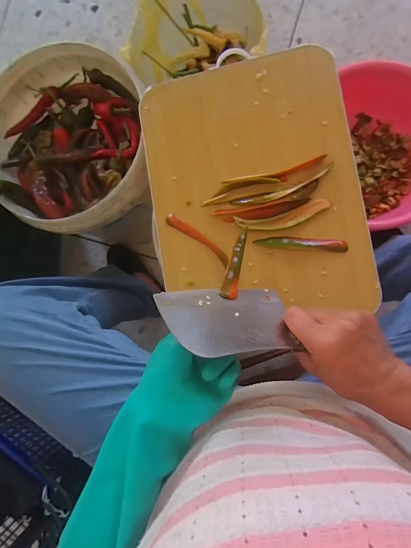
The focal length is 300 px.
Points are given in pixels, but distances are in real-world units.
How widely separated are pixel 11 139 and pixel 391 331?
73.0 cm

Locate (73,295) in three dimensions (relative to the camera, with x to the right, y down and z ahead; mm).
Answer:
(-213, 35, 479)

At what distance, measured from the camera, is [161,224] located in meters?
0.443

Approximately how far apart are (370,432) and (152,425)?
22.0cm

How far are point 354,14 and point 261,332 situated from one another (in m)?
0.970

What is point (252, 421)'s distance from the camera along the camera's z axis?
0.931 ft

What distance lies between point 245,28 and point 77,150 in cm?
41.0

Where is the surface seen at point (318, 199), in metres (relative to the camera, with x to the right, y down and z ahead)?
(0.157, -0.104, 0.413)

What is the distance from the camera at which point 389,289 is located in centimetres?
53.6

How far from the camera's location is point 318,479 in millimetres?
196

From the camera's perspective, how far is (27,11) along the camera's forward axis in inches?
35.58

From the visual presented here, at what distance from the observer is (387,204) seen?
0.720 m

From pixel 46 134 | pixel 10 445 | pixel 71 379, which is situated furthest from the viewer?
pixel 46 134

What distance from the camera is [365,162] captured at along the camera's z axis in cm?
71.5

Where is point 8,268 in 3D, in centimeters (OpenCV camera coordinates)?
(-40.4, -1.2, 60.7)

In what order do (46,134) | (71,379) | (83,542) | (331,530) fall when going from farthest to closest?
1. (46,134)
2. (71,379)
3. (83,542)
4. (331,530)

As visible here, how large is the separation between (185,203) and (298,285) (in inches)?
7.98

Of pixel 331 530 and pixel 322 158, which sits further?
pixel 322 158

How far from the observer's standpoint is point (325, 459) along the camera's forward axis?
219 millimetres

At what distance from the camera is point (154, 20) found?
1.834 ft

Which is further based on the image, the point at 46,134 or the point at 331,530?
the point at 46,134

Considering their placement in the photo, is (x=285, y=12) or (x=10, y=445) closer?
(x=10, y=445)

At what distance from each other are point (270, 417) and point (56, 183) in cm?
55.3
